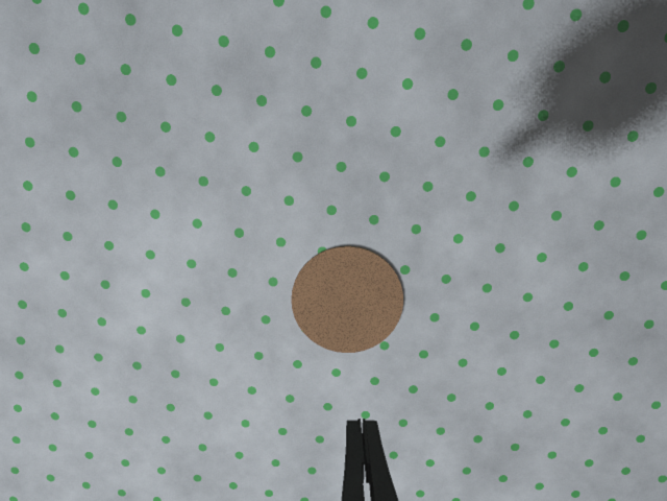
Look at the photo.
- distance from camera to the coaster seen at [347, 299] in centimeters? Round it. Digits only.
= 38
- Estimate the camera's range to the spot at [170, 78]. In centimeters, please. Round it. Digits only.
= 34
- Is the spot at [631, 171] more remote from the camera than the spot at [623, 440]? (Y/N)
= N
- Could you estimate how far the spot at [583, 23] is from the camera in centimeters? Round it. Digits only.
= 32
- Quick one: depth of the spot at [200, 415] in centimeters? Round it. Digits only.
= 42
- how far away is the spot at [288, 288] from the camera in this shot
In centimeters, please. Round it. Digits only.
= 38
